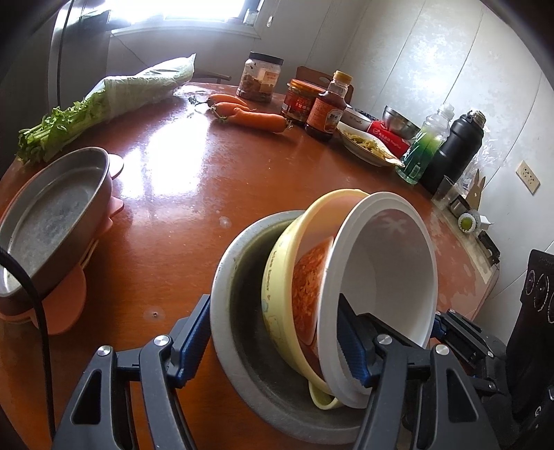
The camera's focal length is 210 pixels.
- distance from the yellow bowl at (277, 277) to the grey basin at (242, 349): 3.6 centimeters
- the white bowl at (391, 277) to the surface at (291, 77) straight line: 150.6 centimeters
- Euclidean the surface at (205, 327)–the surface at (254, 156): 22.9 centimeters
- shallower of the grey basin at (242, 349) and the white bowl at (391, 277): the grey basin
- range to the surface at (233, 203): 19.4 centimeters
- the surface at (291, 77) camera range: 111.7 centimeters
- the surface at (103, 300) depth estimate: 10.2 centimeters
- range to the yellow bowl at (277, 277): 8.3 centimeters
